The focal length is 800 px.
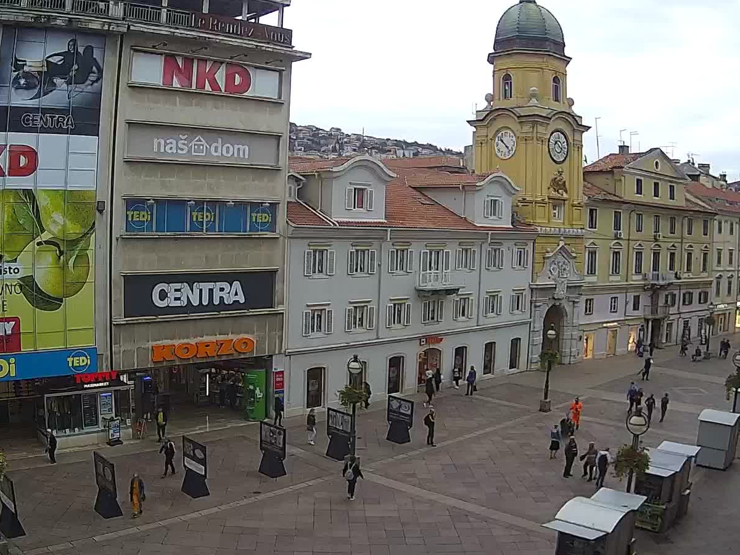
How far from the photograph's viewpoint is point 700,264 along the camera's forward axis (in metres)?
69.9

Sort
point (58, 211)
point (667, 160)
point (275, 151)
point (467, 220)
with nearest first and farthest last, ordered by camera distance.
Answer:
point (58, 211) → point (275, 151) → point (467, 220) → point (667, 160)

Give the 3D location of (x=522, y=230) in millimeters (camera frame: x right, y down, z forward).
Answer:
(9306, -2889, 49291)

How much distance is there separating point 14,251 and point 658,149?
167 feet

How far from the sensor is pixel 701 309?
7031 cm

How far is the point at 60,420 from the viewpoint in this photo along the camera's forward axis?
30056mm

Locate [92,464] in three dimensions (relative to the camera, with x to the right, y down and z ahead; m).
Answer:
(-10.12, 6.81, 28.54)

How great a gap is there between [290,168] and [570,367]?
23196 mm

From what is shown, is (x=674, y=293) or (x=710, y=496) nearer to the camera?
(x=710, y=496)

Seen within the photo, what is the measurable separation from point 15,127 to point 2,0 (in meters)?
4.69

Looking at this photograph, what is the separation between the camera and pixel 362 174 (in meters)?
39.6

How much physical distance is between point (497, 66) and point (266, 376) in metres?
28.4

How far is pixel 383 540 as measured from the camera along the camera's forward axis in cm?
2244

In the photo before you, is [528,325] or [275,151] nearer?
[275,151]

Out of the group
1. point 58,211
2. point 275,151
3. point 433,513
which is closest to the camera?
point 433,513

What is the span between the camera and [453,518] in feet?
79.6

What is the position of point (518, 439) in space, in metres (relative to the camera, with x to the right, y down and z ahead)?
(6.32, 6.89, 33.98)

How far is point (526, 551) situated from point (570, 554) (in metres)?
2.86

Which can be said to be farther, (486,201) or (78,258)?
(486,201)

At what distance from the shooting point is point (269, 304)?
1406 inches

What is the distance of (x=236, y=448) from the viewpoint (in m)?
31.2

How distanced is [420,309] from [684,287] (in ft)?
111

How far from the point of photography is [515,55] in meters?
52.0
